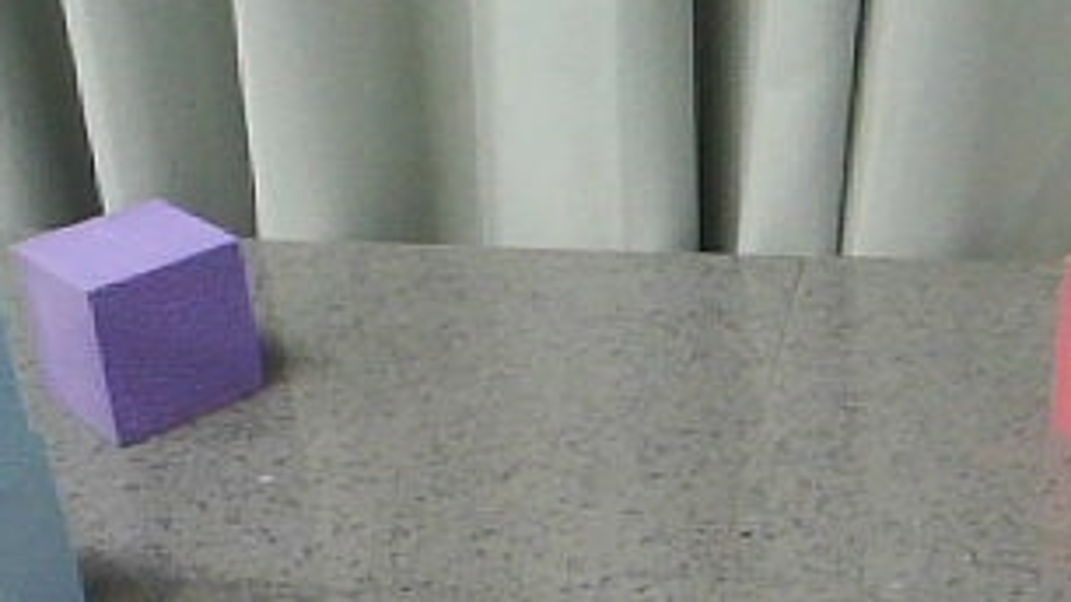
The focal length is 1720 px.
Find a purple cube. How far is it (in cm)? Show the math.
Position in the image: (138, 295)
Endpoints: (36, 353), (251, 289)
Span in pixels = sqrt((251 - 36)^2 + (353 - 289)^2) = 224 px
True span ≈ 8.2 cm
Depth = focal length * true span / span in pixels = 1720 * 8.2 / 224 = 63.0 cm
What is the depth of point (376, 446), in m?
0.58
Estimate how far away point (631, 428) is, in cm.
57.9
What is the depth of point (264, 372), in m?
0.64
